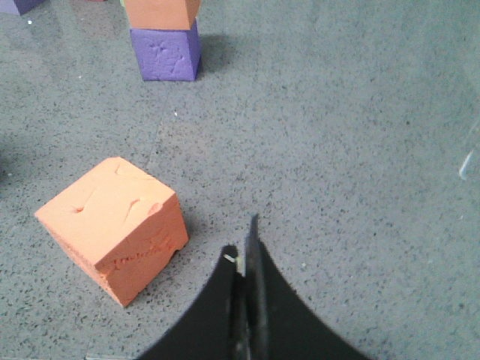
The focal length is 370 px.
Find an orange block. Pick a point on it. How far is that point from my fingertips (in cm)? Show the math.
Where the fingertips would meet: pixel (247, 272), depth ≈ 11.7 cm
Orange block: pixel (147, 14), depth ≈ 35.8 cm
Forward = object depth - fingertip depth = 35.8 - 11.7 = 24.1 cm
Right of the fingertips ≈ -9.0 cm
Down from the fingertips ≈ -18.2 cm
Total distance = sqrt(forward^2 + right^2 + down^2) = sqrt(24.1^2 + (-9.0)^2 + (-18.2)^2) = 31.5 cm
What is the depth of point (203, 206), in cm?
29.6
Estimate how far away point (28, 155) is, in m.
0.34
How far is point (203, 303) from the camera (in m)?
0.08
